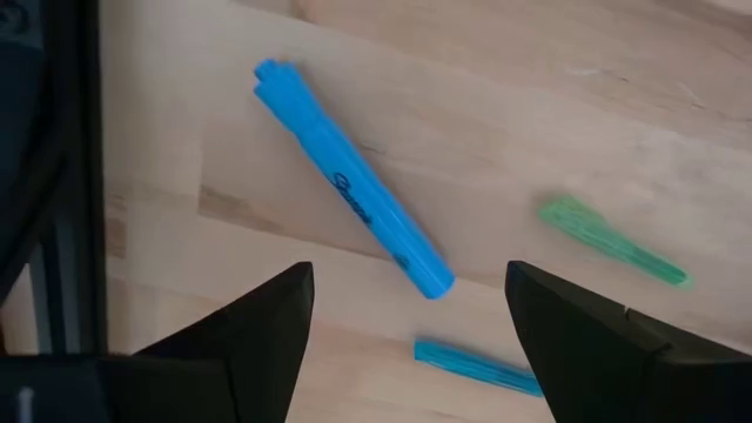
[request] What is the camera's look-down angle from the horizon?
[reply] 66°
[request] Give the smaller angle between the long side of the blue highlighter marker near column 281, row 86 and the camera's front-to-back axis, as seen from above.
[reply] 37°
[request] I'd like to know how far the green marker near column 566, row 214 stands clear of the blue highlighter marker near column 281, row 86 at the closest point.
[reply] 48 mm
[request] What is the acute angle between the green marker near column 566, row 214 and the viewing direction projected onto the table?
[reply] 63°
